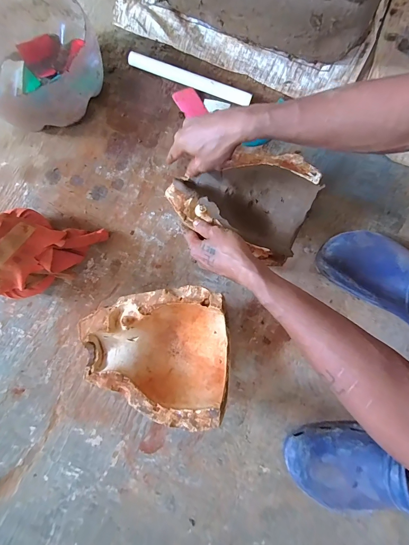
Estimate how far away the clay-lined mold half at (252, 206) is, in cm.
49.5
